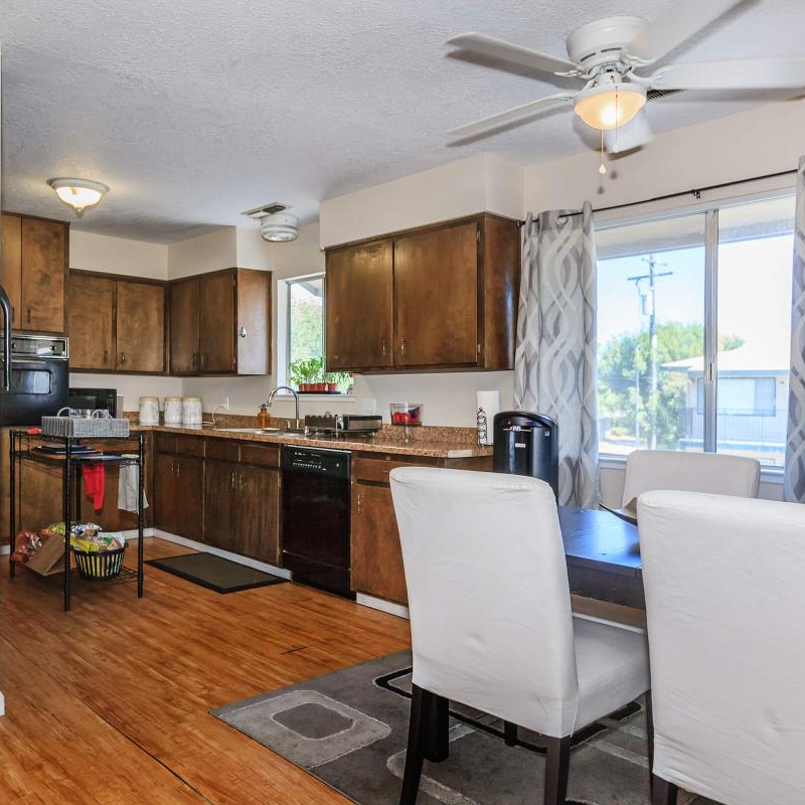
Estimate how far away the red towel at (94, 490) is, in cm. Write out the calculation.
Endpoints: (94, 462), (97, 512)
True size ≈ 29.7 cm
Apparent size = √((97 - 94)² + (512 - 462)²) = 50 px
Focal length ≈ 720 px
Distance = focal length · true size / apparent size = 720 · 29.7 / 50 = 427.7 cm
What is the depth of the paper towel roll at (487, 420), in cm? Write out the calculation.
Endpoints: (488, 390), (488, 445)
True size ≈ 31.4 cm
Apparent size = 445 - 390 = 55 px
Distance = focal length · true size / apparent size = 720 · 31.4 / 55 = 411.1 cm
